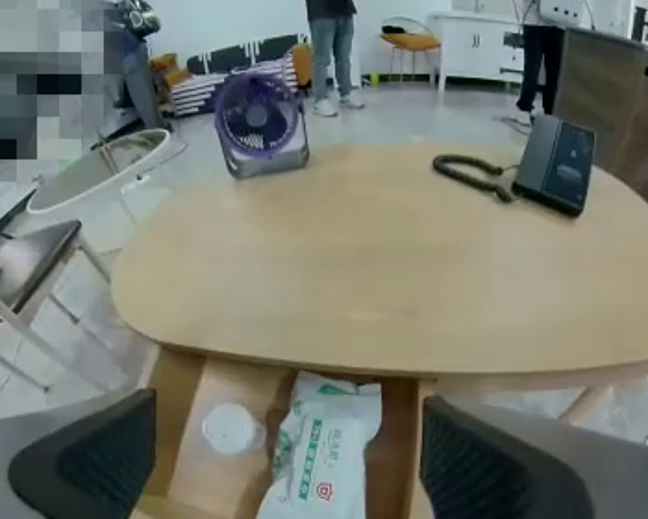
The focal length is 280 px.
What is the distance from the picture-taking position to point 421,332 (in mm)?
272

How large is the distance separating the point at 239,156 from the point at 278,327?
1.186 feet

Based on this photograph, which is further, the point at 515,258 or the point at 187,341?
the point at 515,258

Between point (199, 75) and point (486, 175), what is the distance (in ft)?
12.293

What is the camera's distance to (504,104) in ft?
7.293

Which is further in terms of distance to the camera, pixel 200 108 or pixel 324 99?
pixel 200 108

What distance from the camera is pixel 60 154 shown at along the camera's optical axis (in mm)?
2162

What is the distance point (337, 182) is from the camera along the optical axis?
1.604 feet

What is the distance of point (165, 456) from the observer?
28.6 cm

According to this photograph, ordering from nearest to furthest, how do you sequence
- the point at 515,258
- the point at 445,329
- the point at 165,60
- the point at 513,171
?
the point at 445,329, the point at 515,258, the point at 513,171, the point at 165,60

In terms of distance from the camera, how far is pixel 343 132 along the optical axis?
1.866m

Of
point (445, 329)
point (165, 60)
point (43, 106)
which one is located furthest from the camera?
point (165, 60)

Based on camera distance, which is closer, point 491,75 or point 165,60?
point 491,75

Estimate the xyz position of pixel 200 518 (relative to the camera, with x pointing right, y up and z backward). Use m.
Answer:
(-0.139, -0.317, -0.247)

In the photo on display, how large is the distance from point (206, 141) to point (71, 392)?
2001 millimetres

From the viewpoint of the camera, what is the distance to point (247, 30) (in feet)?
8.813

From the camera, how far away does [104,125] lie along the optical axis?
2.702 metres

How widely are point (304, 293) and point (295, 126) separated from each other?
318mm

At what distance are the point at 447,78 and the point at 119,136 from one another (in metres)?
4.102

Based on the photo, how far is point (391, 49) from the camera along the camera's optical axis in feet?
8.828

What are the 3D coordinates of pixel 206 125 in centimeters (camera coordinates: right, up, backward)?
(-111.9, 132.4, -243.5)

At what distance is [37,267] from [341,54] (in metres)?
2.384

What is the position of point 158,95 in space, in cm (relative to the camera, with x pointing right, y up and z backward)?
(-202.8, 209.3, -286.6)
